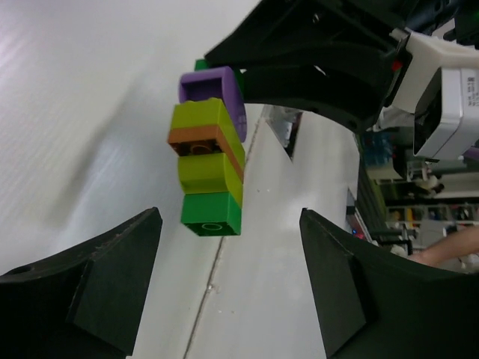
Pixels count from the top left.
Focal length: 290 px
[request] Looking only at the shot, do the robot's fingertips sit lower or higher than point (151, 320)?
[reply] higher
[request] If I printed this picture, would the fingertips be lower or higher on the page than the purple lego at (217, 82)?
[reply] lower
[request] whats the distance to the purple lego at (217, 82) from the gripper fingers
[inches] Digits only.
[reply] 3.6
